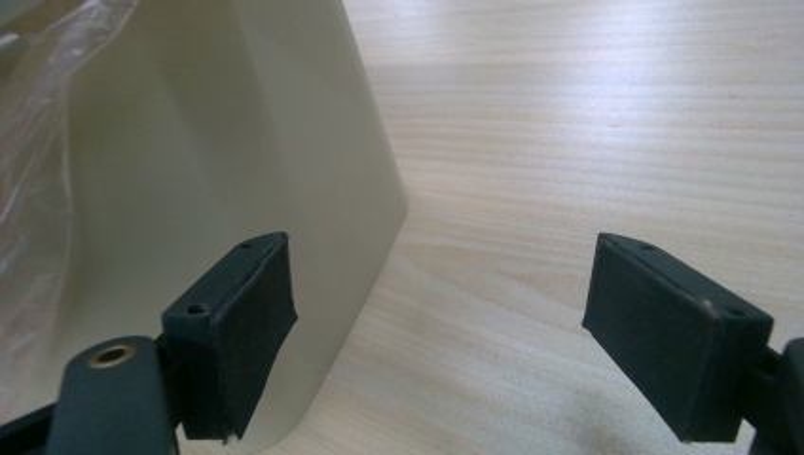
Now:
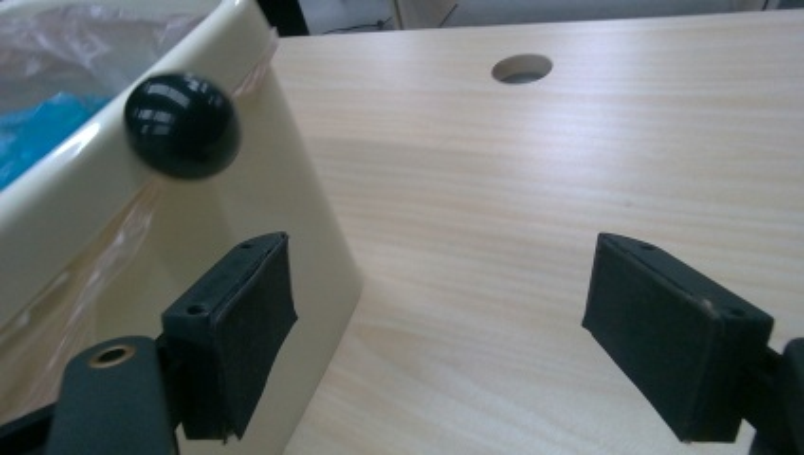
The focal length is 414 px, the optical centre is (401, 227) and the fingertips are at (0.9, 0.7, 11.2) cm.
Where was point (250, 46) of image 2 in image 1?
out of view
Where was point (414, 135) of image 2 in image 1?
[459, 53]
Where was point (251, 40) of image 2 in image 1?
out of view
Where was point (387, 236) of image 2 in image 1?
[436, 152]
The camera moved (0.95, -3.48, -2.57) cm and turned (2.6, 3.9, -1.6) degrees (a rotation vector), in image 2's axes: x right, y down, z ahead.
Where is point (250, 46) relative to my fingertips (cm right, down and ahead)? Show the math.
In image 1: out of view, so can't triangulate
Depth by eye ~ 13.0 cm
Right of the camera = (x - centre x) * depth / focal length = (250 - 401) * 13.0 / 414 = -4.7 cm
Down from the camera = (y - centre y) * depth / focal length = (46 - 227) * 13.0 / 414 = -5.7 cm
Offset = (right, down, depth) - fingertips = (-4.7, -5.7, 13.0) - (0.9, 0.7, 11.2) = (-5.6, -6.4, 1.8) cm
Between the fingers? no
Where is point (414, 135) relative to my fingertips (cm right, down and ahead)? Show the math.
In image 1: (459, 53)
Lens distortion: small
Without the rotation = (459, 53) rotated by (-2.6, -3.9, 1.6) degrees = (434, 77)
Shift in y = 77 - 135 = -58 px
Pixels from centre = 77 - 227 = -150 px
Depth = (focal length * move down - pixels from centre * move ahead) / shift = (414 * (-3.48) - (-150) * (-2.57)) / (-58) = (-1440.72 - 385.5) / (-58) = -1826.22 / (-58) = 31.5 cm
Right of the camera = (x - centre x) * depth / focal length = (414 - 401) * 31.5 / 414 = 1.0 cm
Down from the camera = (y - centre y) * depth / focal length = (135 - 227) * 31.5 / 414 = -7.0 cm
Offset = (right, down, depth) - fingertips = (1.0, -7.0, 31.5) - (0.9, 0.7, 11.2) = (0.1, -7.7, 20.3) cm
Between the fingers? no
